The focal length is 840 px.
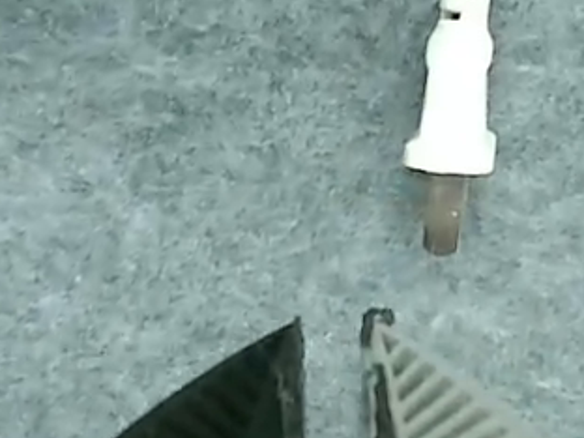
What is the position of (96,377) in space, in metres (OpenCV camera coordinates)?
(-0.042, 0.034, 0.182)

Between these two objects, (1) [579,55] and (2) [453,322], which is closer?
(1) [579,55]

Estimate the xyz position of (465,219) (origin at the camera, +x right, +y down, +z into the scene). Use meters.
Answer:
(0.033, 0.000, 0.160)

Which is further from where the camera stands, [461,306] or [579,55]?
[461,306]

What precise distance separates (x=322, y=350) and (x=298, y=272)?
0.062 ft

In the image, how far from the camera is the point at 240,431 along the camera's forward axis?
0.110 m

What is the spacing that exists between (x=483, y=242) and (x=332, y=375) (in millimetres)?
43

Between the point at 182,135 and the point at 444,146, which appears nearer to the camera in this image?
the point at 444,146

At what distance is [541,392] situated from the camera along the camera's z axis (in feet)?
0.569

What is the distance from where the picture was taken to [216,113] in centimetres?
15.5

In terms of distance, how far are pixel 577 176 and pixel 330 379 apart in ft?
0.213

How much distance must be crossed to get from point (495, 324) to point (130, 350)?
0.248 ft

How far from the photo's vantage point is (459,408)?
0.107 meters

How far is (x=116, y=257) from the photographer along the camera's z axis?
0.556ft

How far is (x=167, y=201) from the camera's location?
16.3 centimetres

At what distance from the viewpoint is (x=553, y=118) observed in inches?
5.91

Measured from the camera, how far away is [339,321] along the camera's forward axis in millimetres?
171
